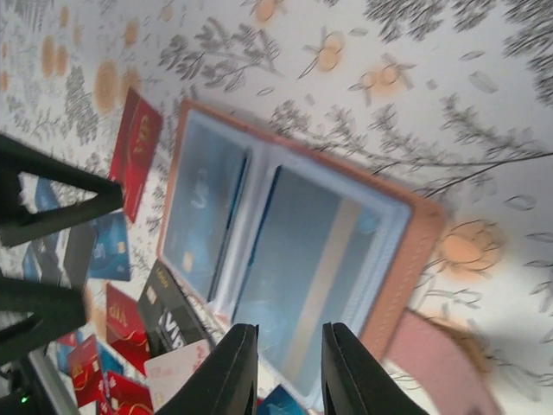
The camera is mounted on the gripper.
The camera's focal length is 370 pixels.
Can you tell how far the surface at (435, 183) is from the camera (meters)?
About 0.126 meters.
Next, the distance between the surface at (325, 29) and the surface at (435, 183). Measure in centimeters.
About 7.9 centimeters.
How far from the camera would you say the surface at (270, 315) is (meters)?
About 0.168 meters.
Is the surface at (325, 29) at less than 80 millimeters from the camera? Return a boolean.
False
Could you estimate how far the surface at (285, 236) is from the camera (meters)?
About 0.159 meters.
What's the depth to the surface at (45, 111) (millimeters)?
About 400 millimeters.
